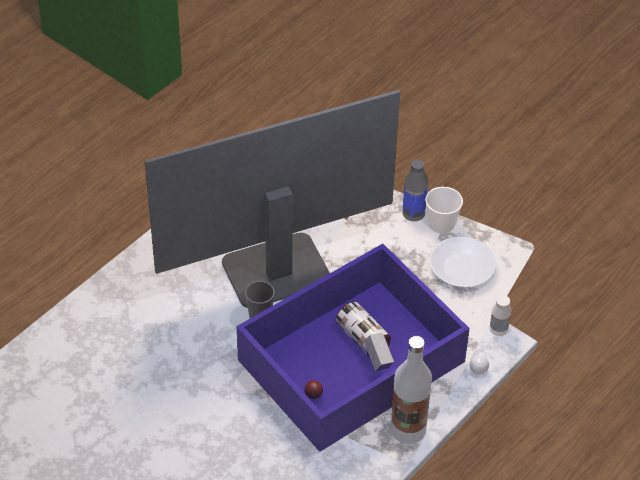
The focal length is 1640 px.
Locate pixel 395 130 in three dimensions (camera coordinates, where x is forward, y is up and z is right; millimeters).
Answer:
(3574, 238, 164)

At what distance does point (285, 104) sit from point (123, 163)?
1.935 feet

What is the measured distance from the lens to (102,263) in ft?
16.45

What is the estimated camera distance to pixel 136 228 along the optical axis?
5109 mm

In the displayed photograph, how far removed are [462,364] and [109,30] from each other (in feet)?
7.41

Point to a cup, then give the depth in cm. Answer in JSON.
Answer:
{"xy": [259, 297], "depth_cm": 364.8}

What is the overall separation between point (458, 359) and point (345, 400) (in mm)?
322

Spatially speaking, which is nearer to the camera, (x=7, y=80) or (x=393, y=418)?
(x=393, y=418)

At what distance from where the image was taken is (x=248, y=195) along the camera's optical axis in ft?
11.61

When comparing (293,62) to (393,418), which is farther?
(293,62)

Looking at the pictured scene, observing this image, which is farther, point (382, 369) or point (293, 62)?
point (293, 62)

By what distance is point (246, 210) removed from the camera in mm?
3571

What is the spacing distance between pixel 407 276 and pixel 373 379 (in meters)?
0.24

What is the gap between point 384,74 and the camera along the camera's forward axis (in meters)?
5.59

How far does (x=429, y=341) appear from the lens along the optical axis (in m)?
3.64

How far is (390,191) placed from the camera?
3719 millimetres

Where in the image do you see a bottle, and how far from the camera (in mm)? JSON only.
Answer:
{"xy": [415, 192], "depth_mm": 3804}

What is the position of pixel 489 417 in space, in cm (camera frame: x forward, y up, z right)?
(465.6, -50.4, 48.1)

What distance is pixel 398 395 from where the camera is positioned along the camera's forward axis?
132.13 inches
